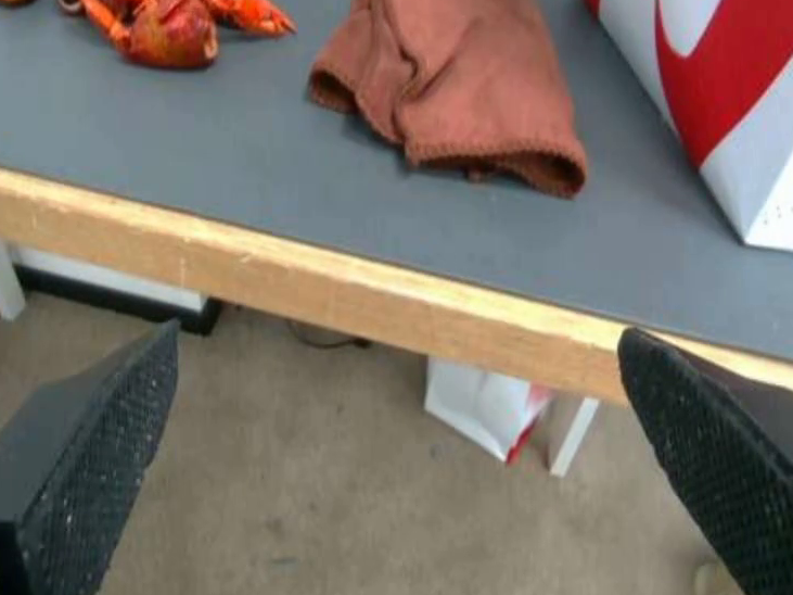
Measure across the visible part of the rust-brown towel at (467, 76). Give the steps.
True size ≈ 13.1 cm
Edges: (330, 38), (572, 105)
Size in pixels = √((572 - 330)² + (105 - 38)²) = 251 px
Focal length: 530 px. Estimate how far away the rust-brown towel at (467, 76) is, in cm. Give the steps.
Distance = focal length × true size / size in pixels = 530 × 13.1 / 251 = 27.7 cm
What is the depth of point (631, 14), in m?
0.340
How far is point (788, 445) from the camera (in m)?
0.080
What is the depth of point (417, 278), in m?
0.206
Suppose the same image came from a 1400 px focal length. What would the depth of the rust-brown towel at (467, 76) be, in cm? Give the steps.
Distance = focal length × true size / size in pixels = 1400 × 13.1 / 251 = 73.1 cm
